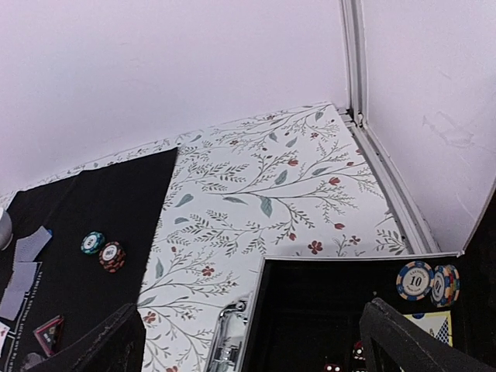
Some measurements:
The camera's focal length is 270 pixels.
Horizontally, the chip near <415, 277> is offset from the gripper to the right.
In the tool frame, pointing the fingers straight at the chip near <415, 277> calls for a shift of 15.5 cm right and 7.8 cm down.
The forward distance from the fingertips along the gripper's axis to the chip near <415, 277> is 8.4 cm.
